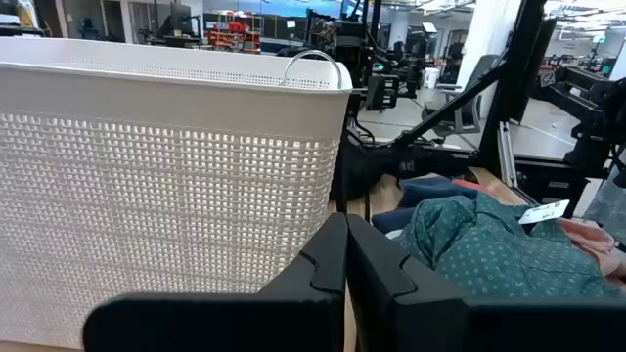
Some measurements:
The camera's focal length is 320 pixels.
<question>how far should the hand go to the side and up or down to be in front of the white basket located at (168, 153)
Give it in cm. Roughly is fine.</question>
<answer>10 cm left, then 1 cm up.</answer>
<question>how much do i slide the jaws over and up or down so they're lined up on the teal-green cloth located at (464, 235)
Give it in cm. Roughly is fine.</question>
<answer>14 cm right, then 11 cm down.</answer>
<question>Estimate how far from the lens the teal-green cloth located at (464, 235) is. Give it in cm. Roughly is fine.</question>
<answer>Roughly 33 cm.</answer>
<question>How far forward, along the gripper's axis, is the white basket located at (168, 153) from the tips of the jaws (cm)? Roughly is fine.</question>
<answer>Roughly 8 cm.</answer>
